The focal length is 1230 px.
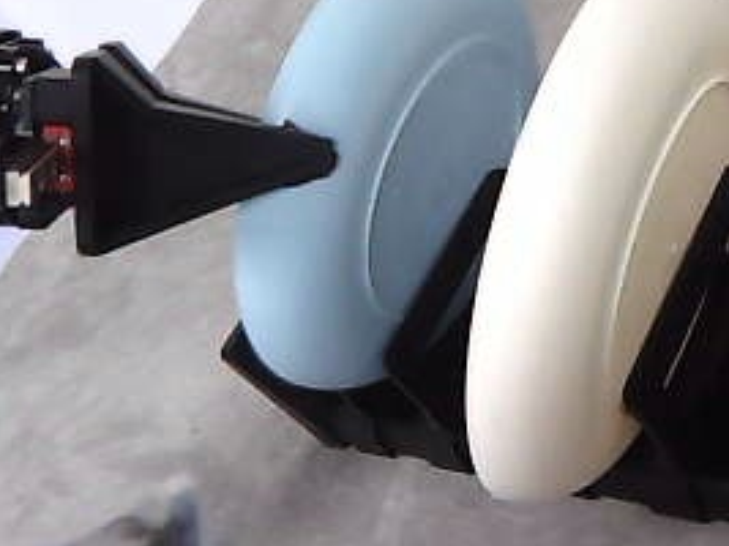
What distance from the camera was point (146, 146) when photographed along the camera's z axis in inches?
15.92

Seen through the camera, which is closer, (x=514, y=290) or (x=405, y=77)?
(x=514, y=290)

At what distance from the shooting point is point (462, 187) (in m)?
0.50

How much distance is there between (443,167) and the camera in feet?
1.60

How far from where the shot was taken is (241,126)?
41.1 centimetres

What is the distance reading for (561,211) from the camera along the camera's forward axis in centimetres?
32.8

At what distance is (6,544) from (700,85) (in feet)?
1.65

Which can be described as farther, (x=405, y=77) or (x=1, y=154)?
(x=405, y=77)

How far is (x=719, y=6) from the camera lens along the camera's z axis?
37.9 centimetres

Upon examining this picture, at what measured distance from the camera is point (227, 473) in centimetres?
63.7

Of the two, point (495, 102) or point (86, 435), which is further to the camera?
point (86, 435)

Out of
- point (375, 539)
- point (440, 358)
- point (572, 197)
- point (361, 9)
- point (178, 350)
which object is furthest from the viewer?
point (178, 350)

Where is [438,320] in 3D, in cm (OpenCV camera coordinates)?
(3.0, 1.9, 49.8)

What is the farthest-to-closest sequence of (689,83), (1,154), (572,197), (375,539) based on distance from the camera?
(375,539), (1,154), (689,83), (572,197)

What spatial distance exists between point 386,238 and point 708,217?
121 mm

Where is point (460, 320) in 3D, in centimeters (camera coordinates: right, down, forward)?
(3.9, 2.0, 50.9)

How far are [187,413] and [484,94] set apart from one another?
0.28 meters

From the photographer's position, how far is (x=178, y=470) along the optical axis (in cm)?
66.4

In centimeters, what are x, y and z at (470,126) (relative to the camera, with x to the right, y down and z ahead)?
(4.3, -5.9, 49.7)

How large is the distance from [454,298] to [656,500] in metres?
0.12

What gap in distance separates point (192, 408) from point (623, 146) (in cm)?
40.7

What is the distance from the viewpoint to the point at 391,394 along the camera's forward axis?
1.808ft

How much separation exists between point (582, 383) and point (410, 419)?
18.6 cm
